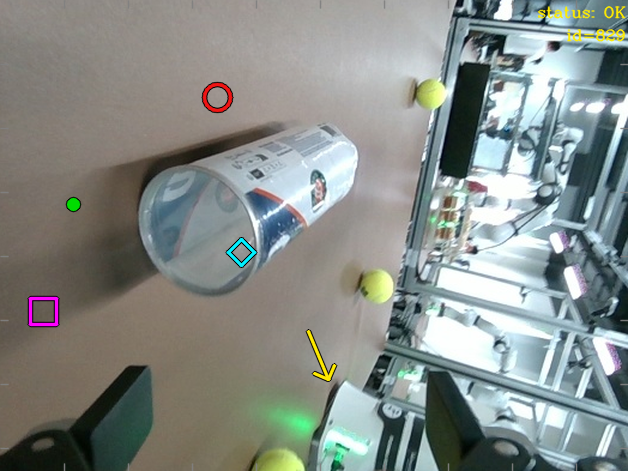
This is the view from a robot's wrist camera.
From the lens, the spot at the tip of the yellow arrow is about 34.8 inches away.
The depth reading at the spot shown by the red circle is 12.3 inches.
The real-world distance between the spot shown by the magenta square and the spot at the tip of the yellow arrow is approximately 28.5 inches.
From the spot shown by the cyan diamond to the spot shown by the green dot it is 3.4 inches.
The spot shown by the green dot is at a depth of 8.6 inches.
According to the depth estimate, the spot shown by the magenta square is 8.6 inches from the camera.
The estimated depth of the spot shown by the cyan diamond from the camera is 10.2 inches.
